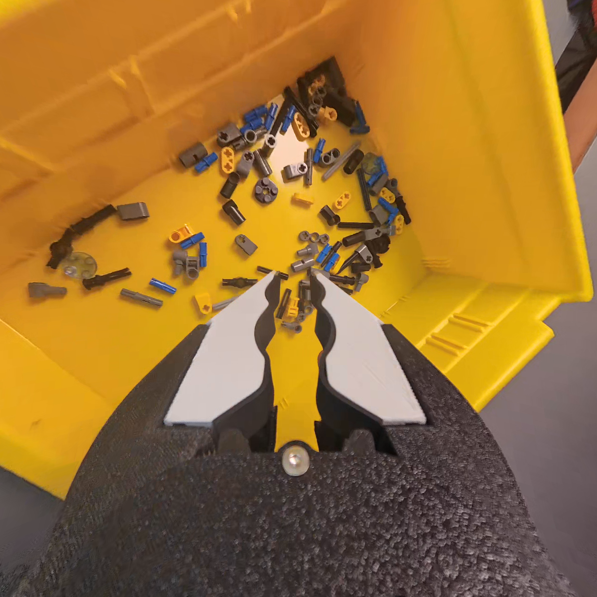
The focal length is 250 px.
**What is the Euclidean distance between pixel x=3, y=574 and pixel x=138, y=455 in inches? No need to be exact. Answer in a sentence.**
It's about 10in.

**What is the Euclidean distance between pixel x=91, y=269 and pixel x=381, y=228 in inches? No need to be exact. Answer in a sentence.**
It's about 8in.

**What is the Euclidean distance between pixel x=89, y=59 and pixel x=49, y=310 in inches? No need to be exact. Answer in a sentence.**
It's about 5in.

**Estimate the camera's range to pixel x=91, y=269. Answer in inches. No need to be exact. Tell me briefly.**
6in or so.

**Estimate depth: pixel x=89, y=59. Answer in inches. No need to be exact. Tell me briefly.**
About 3in.

